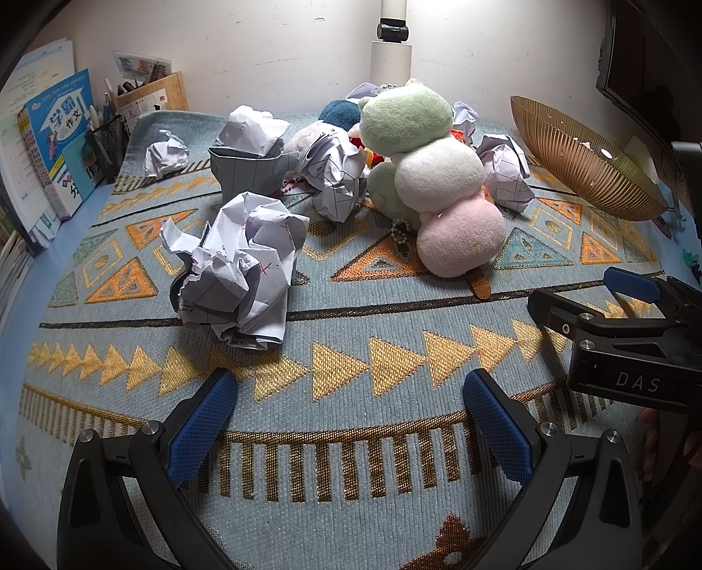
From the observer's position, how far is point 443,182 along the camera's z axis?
0.380ft

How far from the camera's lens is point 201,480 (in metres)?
0.08

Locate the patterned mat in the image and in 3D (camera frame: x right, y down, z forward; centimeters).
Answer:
(351, 307), at (0.2, 0.7, 13.2)

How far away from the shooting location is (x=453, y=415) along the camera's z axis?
0.324 feet

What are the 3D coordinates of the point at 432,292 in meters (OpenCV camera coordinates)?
(0.045, -0.001, 0.137)

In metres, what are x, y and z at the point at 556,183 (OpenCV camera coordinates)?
(0.243, -0.127, 0.224)

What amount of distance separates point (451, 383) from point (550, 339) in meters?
0.07

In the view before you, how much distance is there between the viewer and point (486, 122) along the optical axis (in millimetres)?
311

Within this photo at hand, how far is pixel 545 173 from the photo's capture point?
0.24 metres

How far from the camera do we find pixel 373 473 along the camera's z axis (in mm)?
86

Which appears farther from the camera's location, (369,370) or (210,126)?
(210,126)

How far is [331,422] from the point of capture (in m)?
0.10

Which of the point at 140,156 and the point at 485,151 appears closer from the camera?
the point at 485,151

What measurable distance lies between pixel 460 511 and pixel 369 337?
0.289 ft

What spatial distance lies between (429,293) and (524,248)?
8.9 cm

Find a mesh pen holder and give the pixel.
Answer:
[110, 145]

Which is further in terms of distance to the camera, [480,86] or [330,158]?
[480,86]

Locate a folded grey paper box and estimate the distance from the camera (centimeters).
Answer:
[246,167], 14.2 centimeters

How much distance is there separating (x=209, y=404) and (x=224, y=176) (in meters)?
0.13

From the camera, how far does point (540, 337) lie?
118mm
